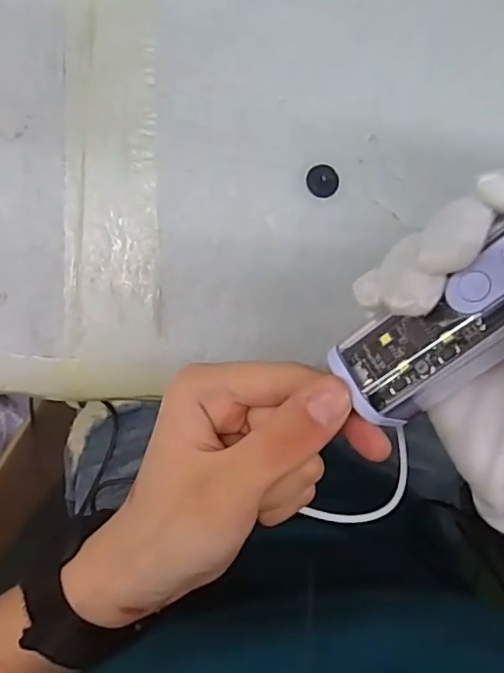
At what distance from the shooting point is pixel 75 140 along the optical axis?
10.15 inches

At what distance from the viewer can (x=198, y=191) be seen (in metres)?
0.263

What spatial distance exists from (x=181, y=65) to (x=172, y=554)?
205 mm

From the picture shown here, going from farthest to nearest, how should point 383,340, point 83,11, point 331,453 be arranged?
point 331,453
point 83,11
point 383,340

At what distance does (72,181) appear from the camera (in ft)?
0.848

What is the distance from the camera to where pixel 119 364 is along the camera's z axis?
0.268m

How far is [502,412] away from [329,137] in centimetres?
14.6

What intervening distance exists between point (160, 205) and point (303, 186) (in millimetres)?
67

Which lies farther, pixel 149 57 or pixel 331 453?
pixel 331 453

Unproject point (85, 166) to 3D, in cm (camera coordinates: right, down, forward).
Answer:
(-7.4, -7.6, 25.8)

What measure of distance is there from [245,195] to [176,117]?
1.84 inches

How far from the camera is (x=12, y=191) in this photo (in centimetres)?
25.7

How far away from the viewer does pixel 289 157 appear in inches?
10.45

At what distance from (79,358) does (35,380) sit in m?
0.022

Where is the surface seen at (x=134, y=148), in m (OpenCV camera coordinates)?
(-0.053, -0.085, 0.259)

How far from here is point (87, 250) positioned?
10.25 inches

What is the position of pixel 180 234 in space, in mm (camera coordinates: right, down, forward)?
(-32, -47, 264)

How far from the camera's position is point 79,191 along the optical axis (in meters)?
0.259

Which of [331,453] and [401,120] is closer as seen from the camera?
[401,120]

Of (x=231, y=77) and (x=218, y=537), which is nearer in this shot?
(x=218, y=537)

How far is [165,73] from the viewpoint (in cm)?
25.8

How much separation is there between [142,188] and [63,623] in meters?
0.183

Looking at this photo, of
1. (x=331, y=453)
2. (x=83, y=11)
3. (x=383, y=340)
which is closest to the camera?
(x=383, y=340)
